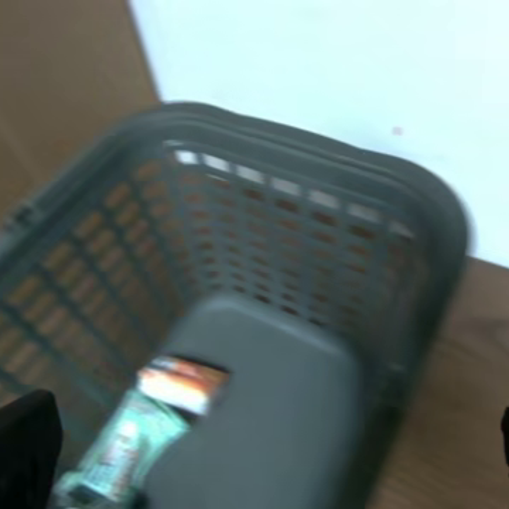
<question>The orange-and-white packet at pixel (181,385) less wide than 2 cm? Answer in JSON.</question>
<answer>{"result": false}</answer>
<question>How far apart, point to point, are the orange-and-white packet at pixel (181,385) and the green packet at pixel (112,451) (cm)? Answer in JSON.</question>
<answer>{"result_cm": 8.7}</answer>
